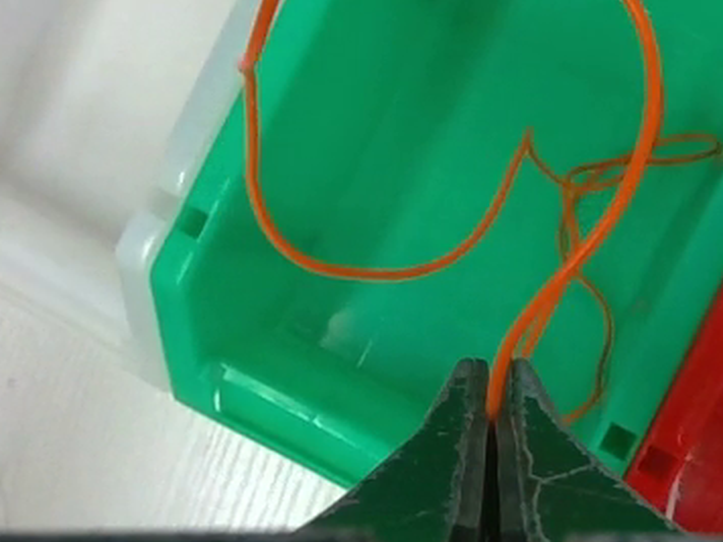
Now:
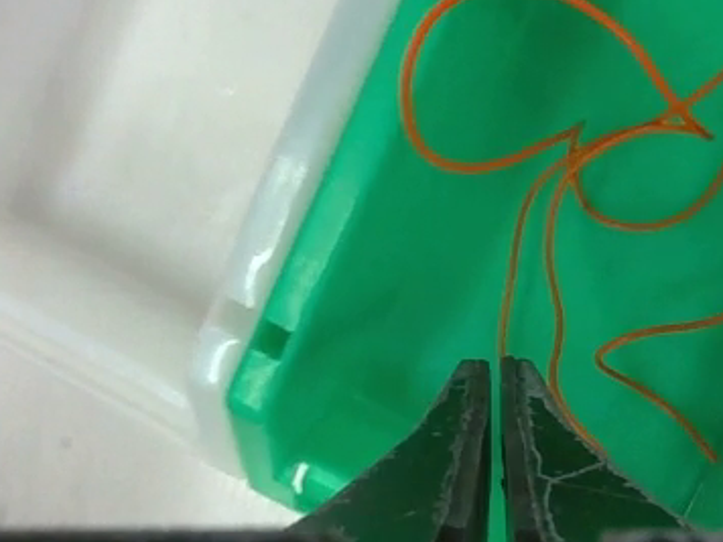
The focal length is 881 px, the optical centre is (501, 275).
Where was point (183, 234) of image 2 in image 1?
[133, 189]
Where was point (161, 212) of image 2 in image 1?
[115, 170]
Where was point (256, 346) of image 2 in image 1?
[180, 227]
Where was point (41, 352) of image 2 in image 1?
out of view
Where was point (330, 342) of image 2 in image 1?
[246, 242]
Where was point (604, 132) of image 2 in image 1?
[502, 101]
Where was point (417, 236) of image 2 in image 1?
[335, 179]
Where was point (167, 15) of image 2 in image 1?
[132, 1]
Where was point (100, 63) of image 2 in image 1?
[71, 41]
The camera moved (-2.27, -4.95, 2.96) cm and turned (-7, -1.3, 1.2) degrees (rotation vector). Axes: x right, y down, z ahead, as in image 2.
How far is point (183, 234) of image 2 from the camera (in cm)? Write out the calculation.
Same point in image 1: (133, 189)
Lens distortion: small
With the camera's turn undone = (133, 189) rotated by (7, 1.3, -1.2) degrees = (147, 87)
Disparity in y = 87 - 234 = -147 px
Pixels from centre = 87 - 275 = -188 px
Depth = (focal length * move down - pixels from centre * move ahead) / disparity = (881 * (-4.95) - (-188) * 2.96) / (-147) = (-4360.95 - (-556.48)) / (-147) = -3804.47 / (-147) = 25.9 cm
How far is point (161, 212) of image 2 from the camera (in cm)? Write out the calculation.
Same point in image 1: (115, 170)
Lens distortion: small
With the camera's turn undone = (115, 170) rotated by (7, 1.3, -1.2) degrees = (127, 68)
Disparity in y = 68 - 212 = -144 px
Pixels from centre = 68 - 275 = -207 px
Depth = (focal length * move down - pixels from centre * move ahead) / disparity = (881 * (-4.95) - (-207) * 2.96) / (-144) = (-4360.95 - (-612.72)) / (-144) = -3748.23 / (-144) = 26.0 cm
